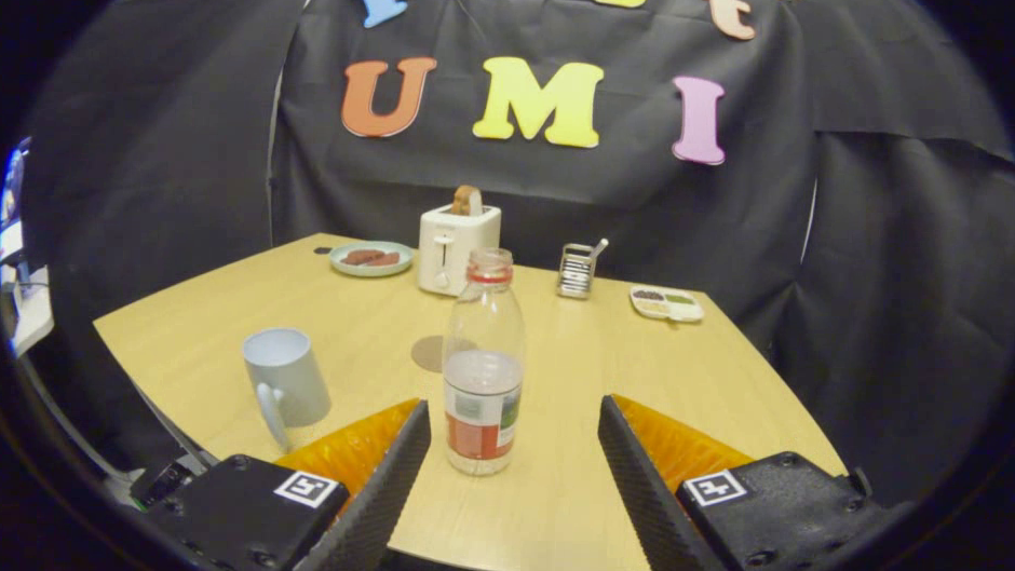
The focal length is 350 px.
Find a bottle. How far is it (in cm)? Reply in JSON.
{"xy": [482, 349], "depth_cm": 22.4}
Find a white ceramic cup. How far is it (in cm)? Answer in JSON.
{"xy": [280, 362], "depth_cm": 26.5}
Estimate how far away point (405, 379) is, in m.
0.378
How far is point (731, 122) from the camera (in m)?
0.787
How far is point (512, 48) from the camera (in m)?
0.856
